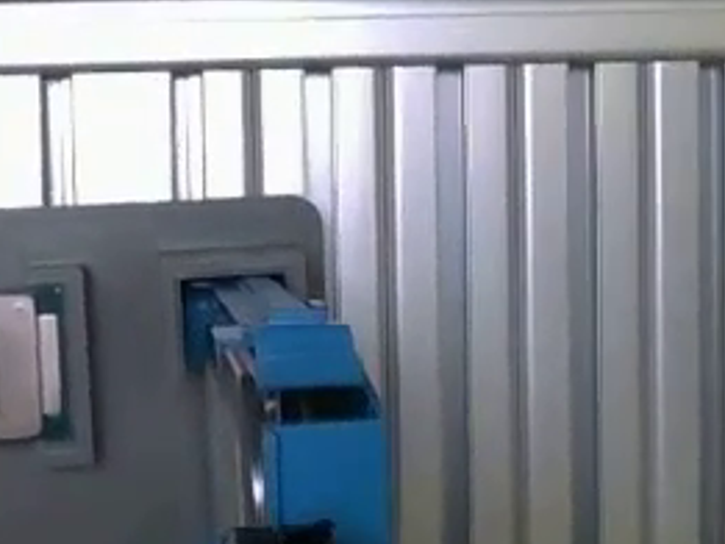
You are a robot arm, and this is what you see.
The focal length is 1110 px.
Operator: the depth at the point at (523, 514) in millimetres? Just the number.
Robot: 352
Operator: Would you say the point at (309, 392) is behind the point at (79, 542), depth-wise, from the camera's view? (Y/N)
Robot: N.
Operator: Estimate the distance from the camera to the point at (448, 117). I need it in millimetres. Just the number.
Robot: 344
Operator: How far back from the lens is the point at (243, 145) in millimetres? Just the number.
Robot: 333
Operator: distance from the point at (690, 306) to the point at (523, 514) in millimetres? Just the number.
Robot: 82
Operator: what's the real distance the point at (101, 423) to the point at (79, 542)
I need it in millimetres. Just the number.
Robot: 36
